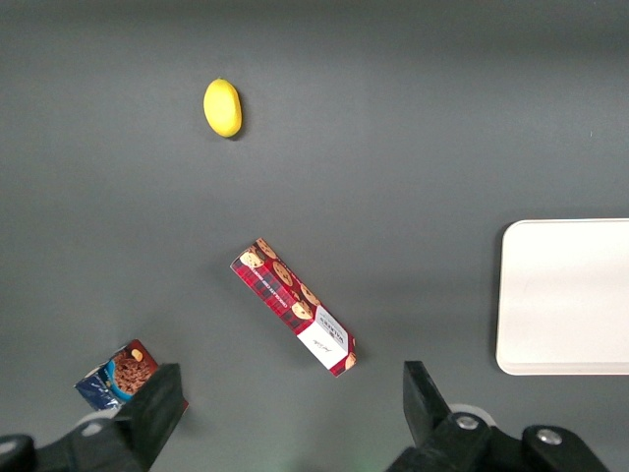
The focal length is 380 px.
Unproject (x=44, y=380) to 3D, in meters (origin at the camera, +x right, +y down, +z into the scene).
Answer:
(-0.484, 0.247, 0.673)

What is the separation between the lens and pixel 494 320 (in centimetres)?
64.0

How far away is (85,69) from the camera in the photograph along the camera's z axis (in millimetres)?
579

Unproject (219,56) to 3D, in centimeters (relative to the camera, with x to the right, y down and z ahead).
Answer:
(-15.0, -28.3, 58.2)

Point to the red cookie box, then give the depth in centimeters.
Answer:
(294,304), 54.6 centimeters

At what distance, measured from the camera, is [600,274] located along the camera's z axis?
0.62 meters

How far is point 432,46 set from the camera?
0.57m

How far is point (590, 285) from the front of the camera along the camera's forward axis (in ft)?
2.05

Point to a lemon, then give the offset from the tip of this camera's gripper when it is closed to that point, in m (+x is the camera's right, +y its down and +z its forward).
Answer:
[223,106], offset (-0.121, -0.244, 0.378)

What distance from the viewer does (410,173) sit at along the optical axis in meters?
0.61

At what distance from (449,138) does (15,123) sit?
0.68m

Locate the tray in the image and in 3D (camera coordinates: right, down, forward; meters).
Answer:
(564, 295), at (0.409, 0.090, 0.626)

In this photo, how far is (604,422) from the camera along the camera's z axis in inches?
26.04

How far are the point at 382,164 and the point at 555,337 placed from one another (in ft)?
1.35

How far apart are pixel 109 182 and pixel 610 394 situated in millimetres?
917

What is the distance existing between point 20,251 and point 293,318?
478 millimetres

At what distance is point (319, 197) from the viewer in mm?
617
